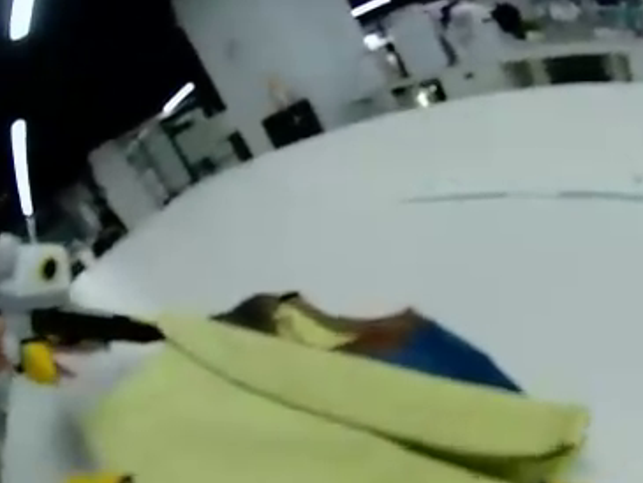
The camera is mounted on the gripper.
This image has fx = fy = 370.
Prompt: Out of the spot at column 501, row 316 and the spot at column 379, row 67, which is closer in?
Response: spot at column 501, row 316

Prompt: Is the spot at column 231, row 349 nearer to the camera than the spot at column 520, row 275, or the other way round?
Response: spot at column 520, row 275

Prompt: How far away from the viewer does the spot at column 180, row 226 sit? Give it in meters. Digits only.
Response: 0.934

